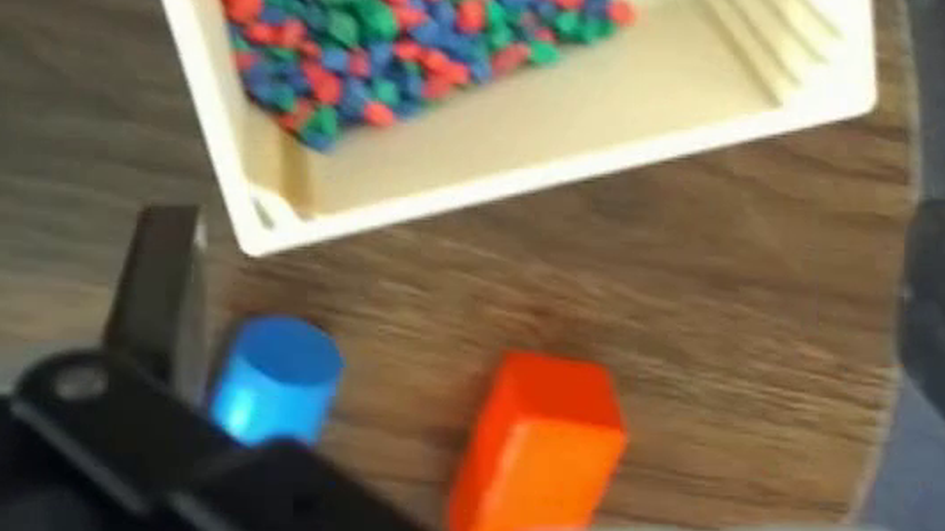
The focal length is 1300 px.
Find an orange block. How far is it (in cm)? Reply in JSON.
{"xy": [547, 430], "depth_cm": 33.9}
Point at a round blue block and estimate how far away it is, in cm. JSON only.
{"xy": [279, 377], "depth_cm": 33.1}
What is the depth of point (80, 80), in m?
0.320
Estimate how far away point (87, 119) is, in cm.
32.5
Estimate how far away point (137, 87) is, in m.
0.322
